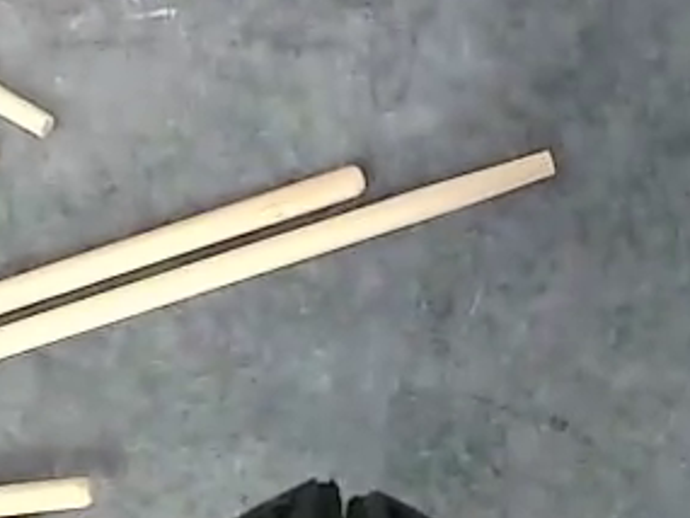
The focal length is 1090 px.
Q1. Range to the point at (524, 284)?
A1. 0.200m

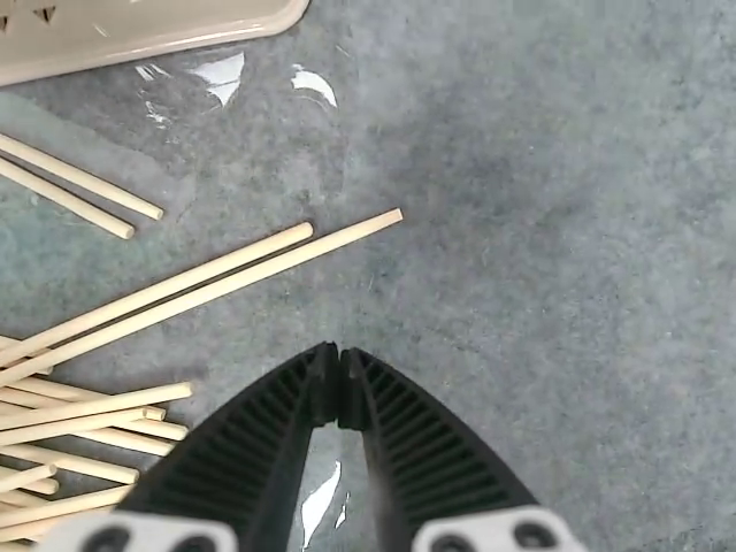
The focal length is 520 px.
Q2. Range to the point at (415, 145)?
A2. 0.198m

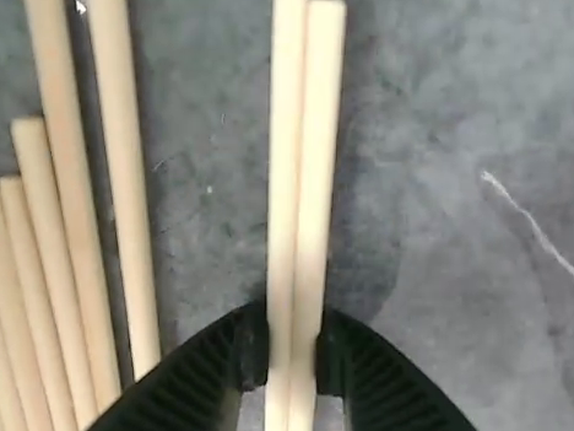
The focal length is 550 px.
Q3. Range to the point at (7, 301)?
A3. 0.130m

